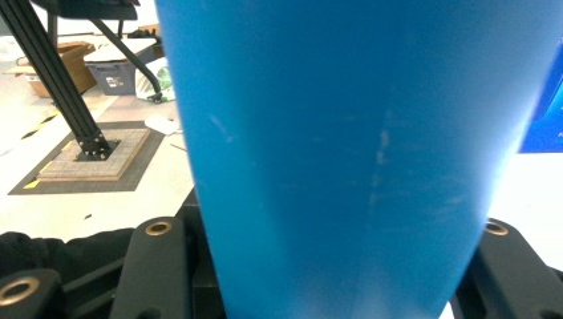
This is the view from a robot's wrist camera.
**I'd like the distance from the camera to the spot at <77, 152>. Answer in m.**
1.75 metres

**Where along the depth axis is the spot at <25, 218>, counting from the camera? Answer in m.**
1.34 metres

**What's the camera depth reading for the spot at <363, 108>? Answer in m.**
0.04 metres

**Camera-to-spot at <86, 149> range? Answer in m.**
1.65 metres

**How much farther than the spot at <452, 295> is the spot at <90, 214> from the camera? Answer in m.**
1.26 metres

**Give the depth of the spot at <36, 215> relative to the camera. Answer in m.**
1.35 metres

